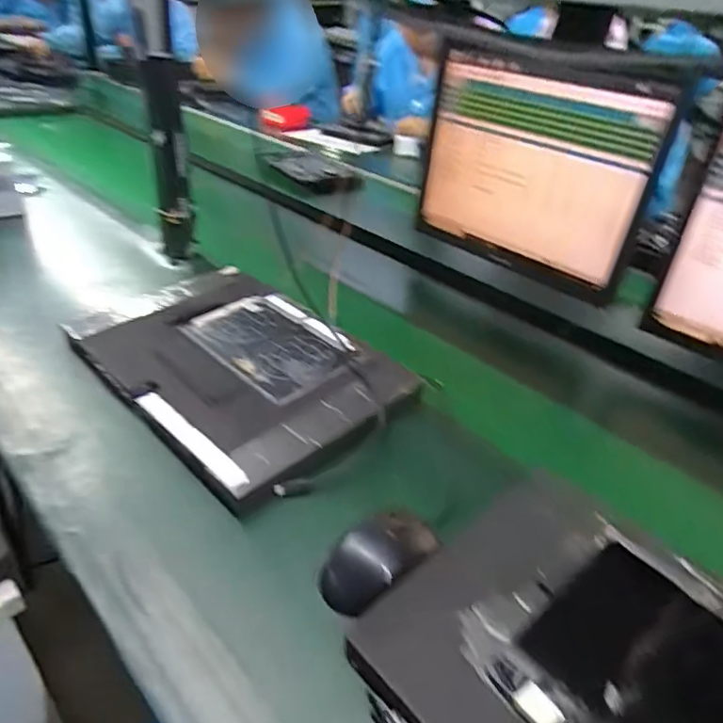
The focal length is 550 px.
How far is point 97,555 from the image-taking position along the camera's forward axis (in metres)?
0.47

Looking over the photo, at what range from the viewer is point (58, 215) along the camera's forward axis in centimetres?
99.0

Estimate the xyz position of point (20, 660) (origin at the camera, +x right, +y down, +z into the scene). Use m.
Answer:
(-0.373, 0.327, 0.605)

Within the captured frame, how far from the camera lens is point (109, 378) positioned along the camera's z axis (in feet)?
2.00

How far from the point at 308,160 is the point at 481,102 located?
2.006 ft

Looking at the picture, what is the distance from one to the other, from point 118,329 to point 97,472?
0.723 feet

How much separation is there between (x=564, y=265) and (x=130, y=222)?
718 mm

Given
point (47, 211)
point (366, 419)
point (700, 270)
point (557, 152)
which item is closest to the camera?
point (366, 419)

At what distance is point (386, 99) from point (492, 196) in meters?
1.10

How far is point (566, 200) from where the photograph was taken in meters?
0.74

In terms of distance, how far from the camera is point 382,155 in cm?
156.5

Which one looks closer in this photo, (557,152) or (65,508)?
(65,508)

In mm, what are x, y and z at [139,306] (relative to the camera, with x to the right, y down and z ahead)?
(-342, -85, 851)

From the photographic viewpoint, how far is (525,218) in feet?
2.59

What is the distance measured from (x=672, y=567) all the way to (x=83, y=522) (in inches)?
19.64

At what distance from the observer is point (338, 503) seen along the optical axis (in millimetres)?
520

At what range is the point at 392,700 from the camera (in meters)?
0.37

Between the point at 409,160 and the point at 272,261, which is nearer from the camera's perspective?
the point at 272,261

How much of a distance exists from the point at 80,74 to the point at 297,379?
2.16 meters

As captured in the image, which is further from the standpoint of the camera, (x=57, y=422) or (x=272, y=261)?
(x=272, y=261)

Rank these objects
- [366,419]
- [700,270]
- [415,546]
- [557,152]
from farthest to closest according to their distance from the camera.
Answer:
[557,152] > [700,270] > [366,419] > [415,546]

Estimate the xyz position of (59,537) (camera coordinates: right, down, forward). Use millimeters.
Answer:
(-256, 149, 470)

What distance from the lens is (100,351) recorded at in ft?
2.16
